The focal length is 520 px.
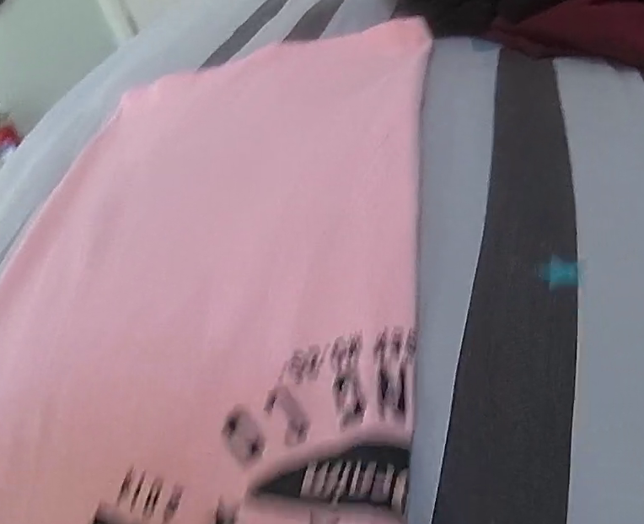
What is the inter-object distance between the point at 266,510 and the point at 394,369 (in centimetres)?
6.7

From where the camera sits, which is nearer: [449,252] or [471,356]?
[471,356]

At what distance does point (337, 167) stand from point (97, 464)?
19.1cm

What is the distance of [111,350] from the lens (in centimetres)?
24.0

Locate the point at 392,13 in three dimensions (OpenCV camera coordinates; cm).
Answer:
(5.8, -25.7, 49.0)

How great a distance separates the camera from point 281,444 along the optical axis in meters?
0.175

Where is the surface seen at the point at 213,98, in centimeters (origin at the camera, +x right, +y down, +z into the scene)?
(-9.4, -14.3, 42.8)

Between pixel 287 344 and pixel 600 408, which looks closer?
pixel 600 408

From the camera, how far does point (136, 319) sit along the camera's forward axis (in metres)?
0.250

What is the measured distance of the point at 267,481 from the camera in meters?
0.166

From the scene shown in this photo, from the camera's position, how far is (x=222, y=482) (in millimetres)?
171

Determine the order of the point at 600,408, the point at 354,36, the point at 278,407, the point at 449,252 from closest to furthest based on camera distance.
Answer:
the point at 600,408, the point at 278,407, the point at 449,252, the point at 354,36

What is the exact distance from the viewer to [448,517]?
0.472ft

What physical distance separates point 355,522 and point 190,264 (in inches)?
6.43

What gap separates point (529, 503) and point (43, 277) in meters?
0.315

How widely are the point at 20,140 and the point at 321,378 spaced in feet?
6.669

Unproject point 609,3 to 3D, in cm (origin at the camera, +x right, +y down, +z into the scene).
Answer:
(20.1, -21.7, 32.8)

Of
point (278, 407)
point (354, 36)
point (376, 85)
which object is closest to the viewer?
point (278, 407)

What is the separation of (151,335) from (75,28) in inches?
95.70

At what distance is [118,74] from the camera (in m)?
0.661

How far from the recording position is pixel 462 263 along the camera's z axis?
220mm

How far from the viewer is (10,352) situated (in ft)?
0.897

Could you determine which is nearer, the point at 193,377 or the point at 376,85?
the point at 193,377
